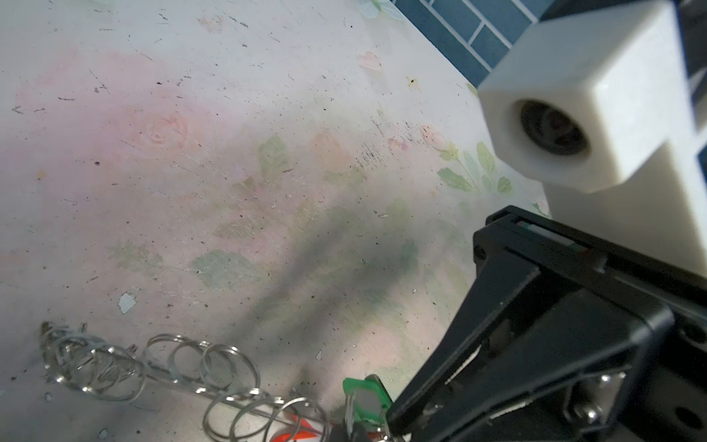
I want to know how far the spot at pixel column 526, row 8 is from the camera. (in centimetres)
49.5 cm

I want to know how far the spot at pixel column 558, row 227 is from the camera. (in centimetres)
12.6 cm

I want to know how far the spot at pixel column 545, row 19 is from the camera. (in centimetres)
7.7 cm

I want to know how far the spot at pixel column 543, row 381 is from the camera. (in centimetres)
9.0 cm

